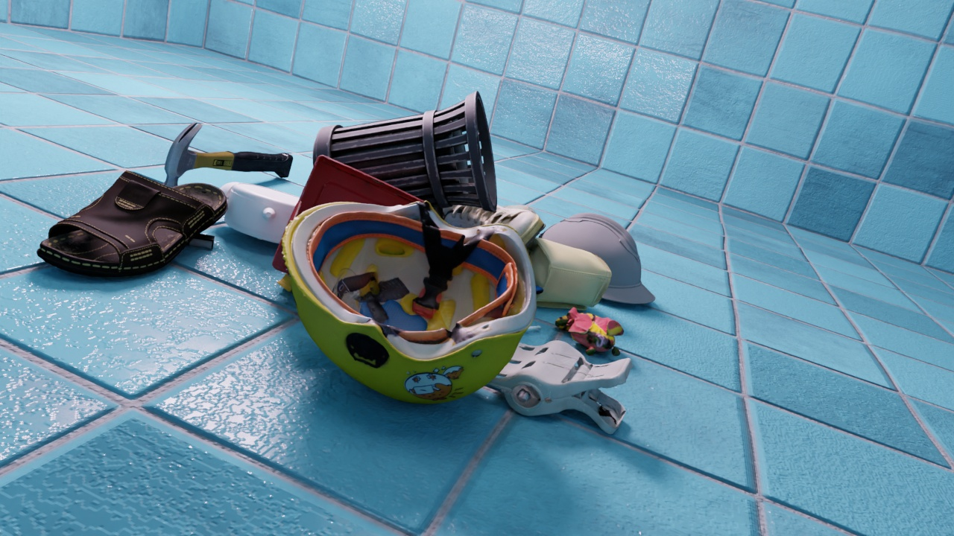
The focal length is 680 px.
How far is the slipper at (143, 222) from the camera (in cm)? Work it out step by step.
Edge pixels: (59, 221), (211, 246)
True span across the line of sight ≈ 18.1 cm
Apparent span = √((211 − 59)² + (246 − 221)²) = 154 px
Distance from the camera = focal length × true span ÷ apparent span = 680 × 18.1 ÷ 154 = 79.9 cm
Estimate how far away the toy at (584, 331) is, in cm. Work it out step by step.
Edge pixels: (554, 323), (615, 341)
True span across the line of sight ≈ 8.3 cm
Apparent span = √((615 − 554)² + (341 − 323)²) = 64 px
Distance from the camera = focal length × true span ÷ apparent span = 680 × 8.3 ÷ 64 = 88.2 cm
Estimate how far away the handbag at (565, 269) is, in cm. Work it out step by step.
Edge pixels: (533, 271), (611, 271)
True span across the line of sight ≈ 11.7 cm
Apparent span = 611 − 533 = 78 px
Distance from the camera = focal length × true span ÷ apparent span = 680 × 11.7 ÷ 78 = 102.0 cm
